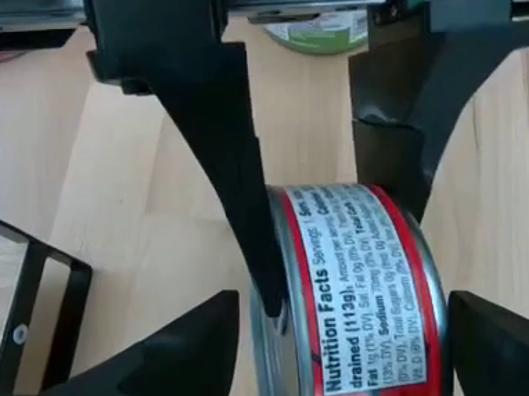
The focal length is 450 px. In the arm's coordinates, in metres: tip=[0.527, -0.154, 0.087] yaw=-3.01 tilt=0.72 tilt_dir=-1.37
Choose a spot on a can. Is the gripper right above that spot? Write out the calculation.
Can: at (351, 351)
Spot straight below the gripper: (335, 316)
Offset right in the picture ≈ 0.003 m
Offset up in the picture ≈ -0.011 m
Picture right, in the arm's axes = (cos(yaw), sin(yaw)) = (cos(-3.01), sin(-3.01)) = (-0.991, -0.131)
Picture up, in the arm's axes = (-sin(yaw), cos(yaw)) = (0.131, -0.991)
Move = offset right × picture right + offset up × picture up = 0.003 × (-0.991, -0.131) + (-0.011) × (0.131, -0.991) = (-0.004, 0.011) m
Target = tip + move = (0.527, -0.154) + (-0.004, 0.011) = (0.523, -0.143) m
Distance to move = √((-0.004)² + 0.011²) = 0.012 m
Lined up (within 0.02 m)? 0.012 < 0.02, so yes
